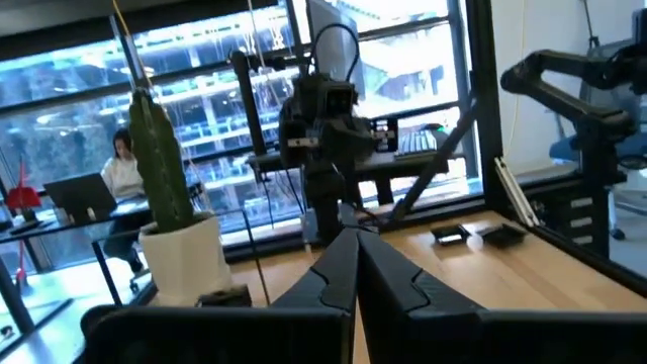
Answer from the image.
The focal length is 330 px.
Question: Let me know the depth of the point at x=105, y=194.
Answer: Somewhere near 1.9 metres.

Question: Please compute the straight-line distance between the point at x=29, y=24 and the point at x=285, y=31.
Answer: Somewhere around 2.1 metres.

Question: Is the camera closer to the point at x=65, y=235 than to the point at x=334, y=192?
Answer: no

